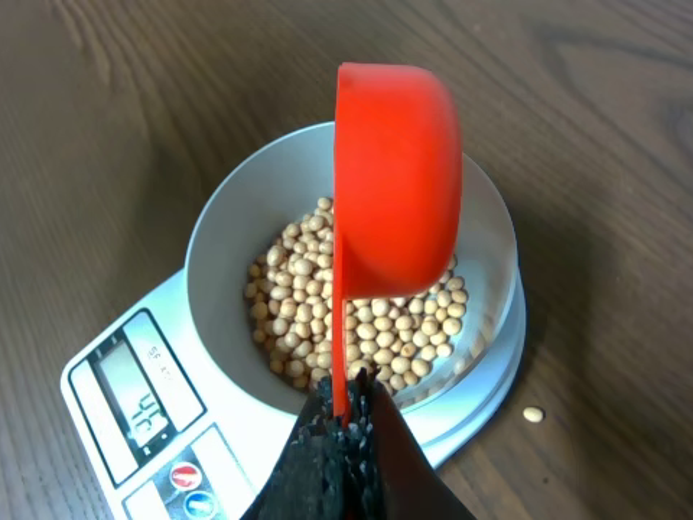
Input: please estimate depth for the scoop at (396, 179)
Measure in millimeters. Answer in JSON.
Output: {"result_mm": 100}
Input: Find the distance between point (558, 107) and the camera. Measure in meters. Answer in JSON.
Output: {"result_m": 0.285}
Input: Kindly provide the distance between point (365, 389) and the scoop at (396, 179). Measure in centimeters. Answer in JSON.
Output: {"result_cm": 4.3}
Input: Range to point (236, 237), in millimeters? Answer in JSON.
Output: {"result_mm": 198}
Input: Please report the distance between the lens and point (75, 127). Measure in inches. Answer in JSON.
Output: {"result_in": 13.4}
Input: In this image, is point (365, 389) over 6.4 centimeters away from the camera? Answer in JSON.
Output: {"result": true}
